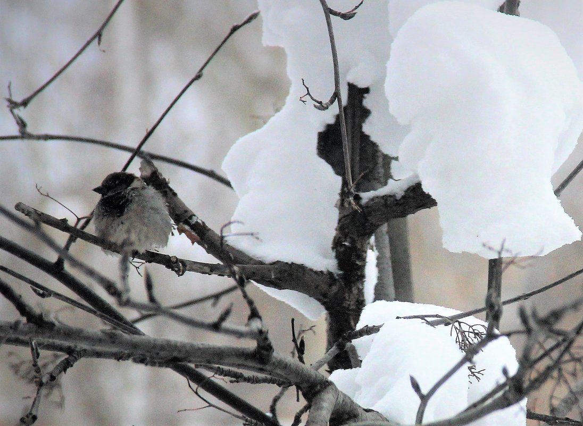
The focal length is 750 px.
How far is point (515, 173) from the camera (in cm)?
43.2
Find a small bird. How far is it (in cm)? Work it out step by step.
Location: (131, 214)
Endpoints: (102, 182), (161, 247)
Size in pixels = sqrt((161 - 102)^2 + (247 - 182)^2) = 88 px
Real size ≈ 7.2 cm
Depth = focal length * real size / size in pixels = 750 * 7.2 / 88 = 61.4 cm
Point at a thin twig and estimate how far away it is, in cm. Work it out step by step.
Location: (188, 86)
Endpoints: (121, 170), (256, 10)
Size in pixels = sqrt((256 - 121)^2 + (170 - 10)^2) = 209 px
Real size ≈ 15.2 cm
Depth = focal length * real size / size in pixels = 750 * 15.2 / 209 = 54.5 cm
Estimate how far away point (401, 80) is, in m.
0.46
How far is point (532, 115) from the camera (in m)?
0.44
